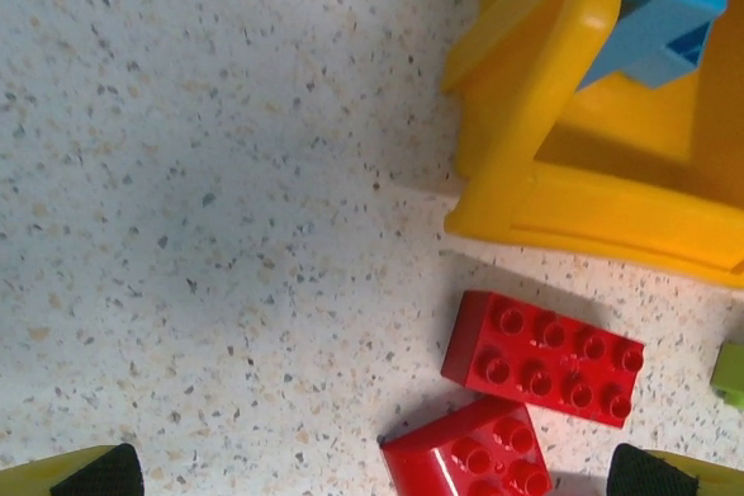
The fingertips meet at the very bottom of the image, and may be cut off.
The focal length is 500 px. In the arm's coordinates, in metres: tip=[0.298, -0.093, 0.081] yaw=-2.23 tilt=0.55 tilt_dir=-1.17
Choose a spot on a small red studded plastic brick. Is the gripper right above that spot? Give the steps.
Small red studded plastic brick: pixel (516, 350)
Where the gripper would land: (313, 397)
Error right in the picture ≈ 0.063 m
Error up in the picture ≈ 0.016 m
Picture right, in the arm's axes = (cos(yaw), sin(yaw)) = (cos(-2.23), sin(-2.23)) = (-0.612, -0.790)
Picture up, in the arm's axes = (-sin(yaw), cos(yaw)) = (0.790, -0.612)
Move = error right * picture right + error up * picture up = 0.063 * (-0.612, -0.790) + 0.016 * (0.790, -0.612) = (-0.026, -0.060) m
New position = tip + move = (0.298, -0.093) + (-0.026, -0.060) = (0.272, -0.153) m
Length of the move = sqrt((-0.026)^2 + (-0.060)^2) = 0.065 m
Lined up (within 0.02 m)? 0.065 >= 0.02, so no
